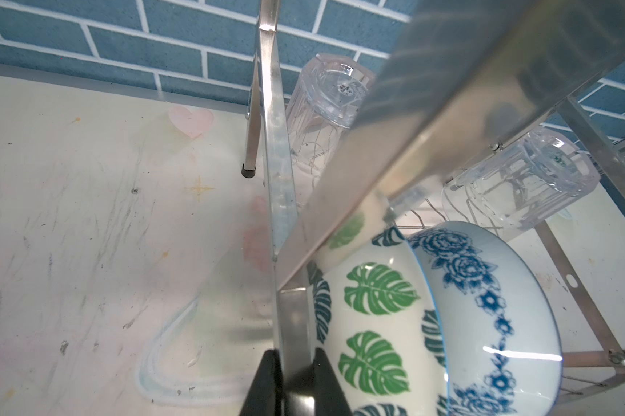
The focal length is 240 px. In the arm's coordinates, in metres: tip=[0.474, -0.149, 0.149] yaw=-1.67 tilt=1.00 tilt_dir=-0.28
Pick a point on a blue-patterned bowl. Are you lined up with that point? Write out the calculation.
Blue-patterned bowl: at (499, 288)
Where the gripper would land if it went straight down: (290, 360)
Offset right in the image ≈ 0.107 m
Offset up in the image ≈ 0.030 m
Image right, in the arm's axes = (cos(yaw), sin(yaw)) = (cos(-1.67), sin(-1.67)) = (-0.099, -0.995)
Image up, in the arm's axes = (-sin(yaw), cos(yaw)) = (0.995, -0.099)
Move = offset right * image right + offset up * image up = 0.107 * (-0.099, -0.995) + 0.030 * (0.995, -0.099) = (0.019, -0.109) m
Goal = tip + move = (0.474, -0.149) + (0.019, -0.109) = (0.493, -0.258) m
Distance to move = sqrt(0.019^2 + (-0.109)^2) = 0.111 m
Lined up (within 0.02 m)? 0.111 >= 0.02, so no
